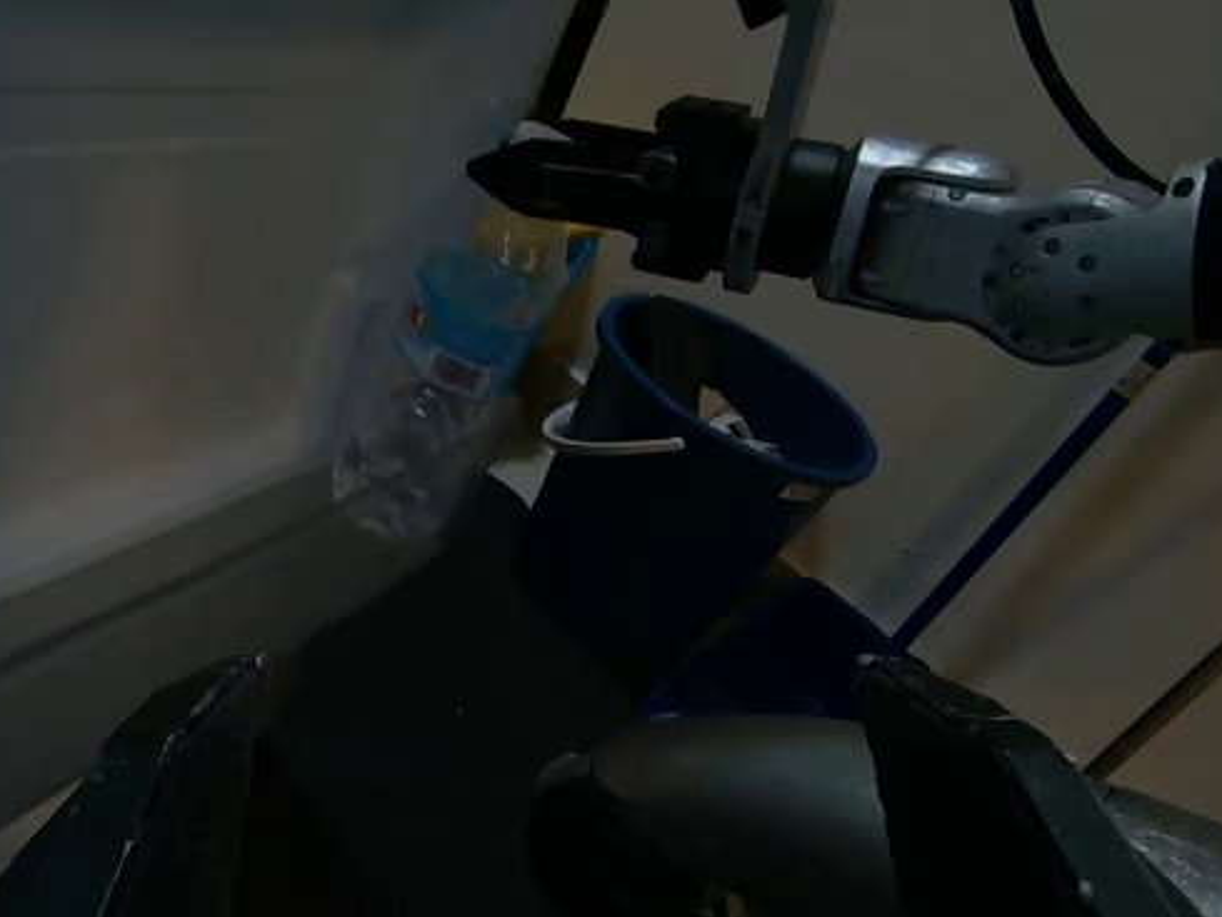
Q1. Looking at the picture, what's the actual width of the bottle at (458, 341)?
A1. From the image, the width of the bottle at (458, 341) is estimated at 6.2 centimeters.

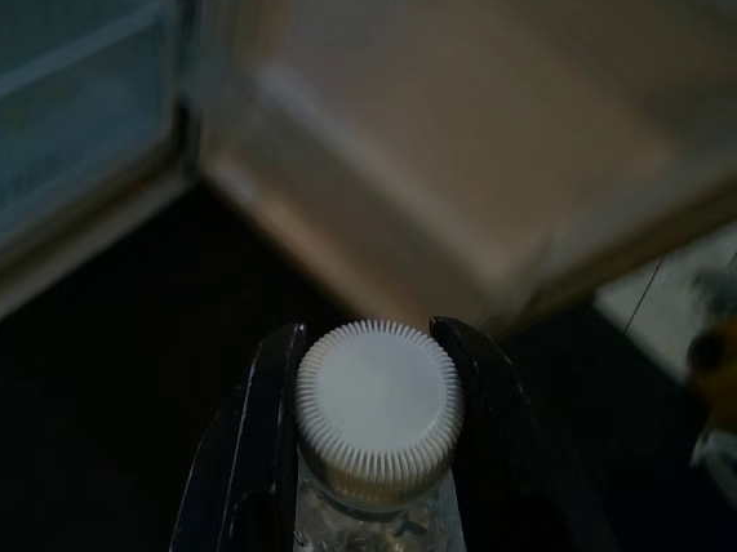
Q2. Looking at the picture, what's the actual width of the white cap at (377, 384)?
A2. From the image, the width of the white cap at (377, 384) is estimated at 2.5 centimeters.

